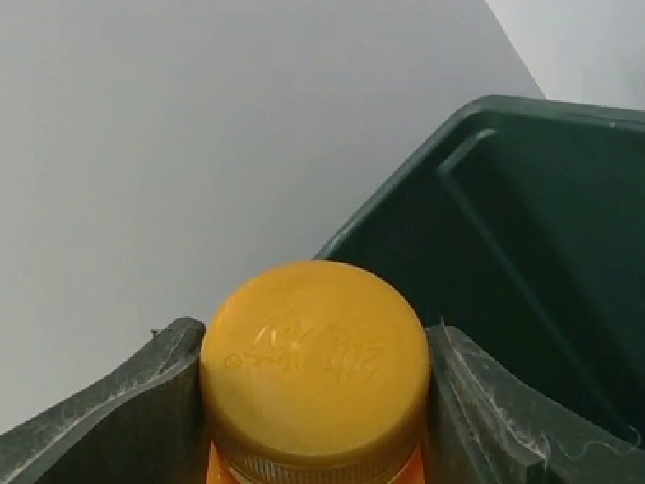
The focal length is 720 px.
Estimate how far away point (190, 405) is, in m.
0.120
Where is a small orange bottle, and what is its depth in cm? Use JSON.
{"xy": [313, 353], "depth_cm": 11.8}
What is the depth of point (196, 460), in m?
0.128
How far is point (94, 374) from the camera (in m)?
0.498
